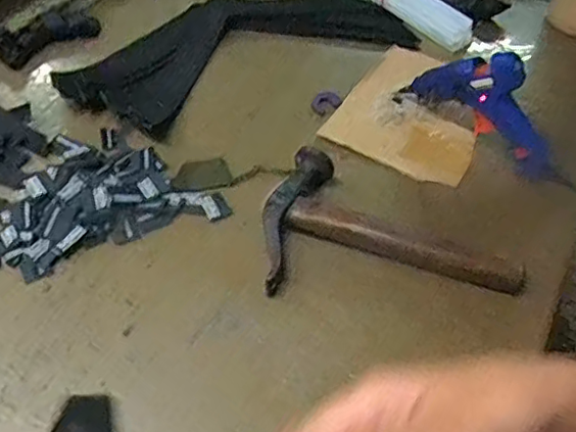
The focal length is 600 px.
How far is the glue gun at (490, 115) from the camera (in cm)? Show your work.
Opposite edges: (405, 86), (549, 174)
Real size: about 14.1 cm
Size in pixels = sqrt((549 - 405)^2 + (174 - 86)^2) = 169 px
Depth = focal length * real size / size in pixels = 600 * 14.1 / 169 = 50.1 cm
